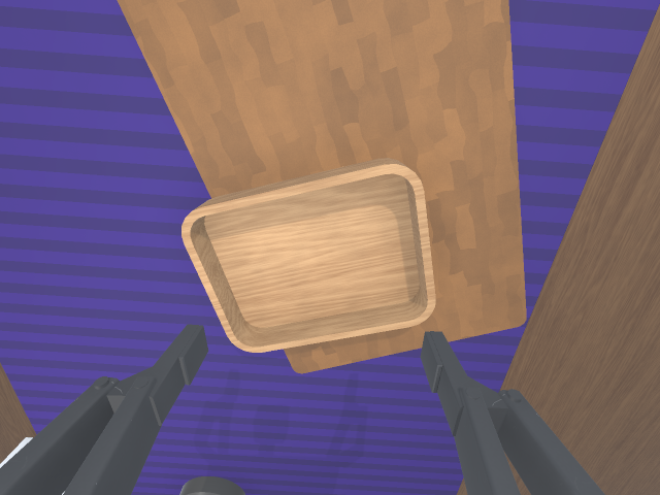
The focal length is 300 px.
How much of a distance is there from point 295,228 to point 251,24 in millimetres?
143

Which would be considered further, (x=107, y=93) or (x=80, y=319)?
(x=80, y=319)

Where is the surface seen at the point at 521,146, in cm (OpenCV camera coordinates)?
(14.4, -7.6, 22.7)

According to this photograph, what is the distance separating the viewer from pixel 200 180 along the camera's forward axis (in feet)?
0.795

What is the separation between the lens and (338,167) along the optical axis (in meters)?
0.234

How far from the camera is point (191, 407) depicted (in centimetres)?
35.1

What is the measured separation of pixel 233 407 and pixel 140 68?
341 millimetres

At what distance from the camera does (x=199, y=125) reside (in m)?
0.224

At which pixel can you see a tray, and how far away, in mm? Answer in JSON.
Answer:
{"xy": [316, 256], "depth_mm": 263}

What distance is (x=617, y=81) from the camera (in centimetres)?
20.9

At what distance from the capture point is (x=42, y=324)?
1.000 ft

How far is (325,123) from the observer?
0.727 ft

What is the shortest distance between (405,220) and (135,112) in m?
0.221

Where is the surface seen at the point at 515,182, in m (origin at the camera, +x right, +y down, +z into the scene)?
(0.145, -0.051, 0.236)

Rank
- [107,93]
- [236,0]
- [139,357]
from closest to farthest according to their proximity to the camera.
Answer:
[236,0]
[107,93]
[139,357]

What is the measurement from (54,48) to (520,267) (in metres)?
0.394

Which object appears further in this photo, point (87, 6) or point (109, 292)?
point (109, 292)

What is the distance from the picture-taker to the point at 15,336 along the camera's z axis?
0.312m
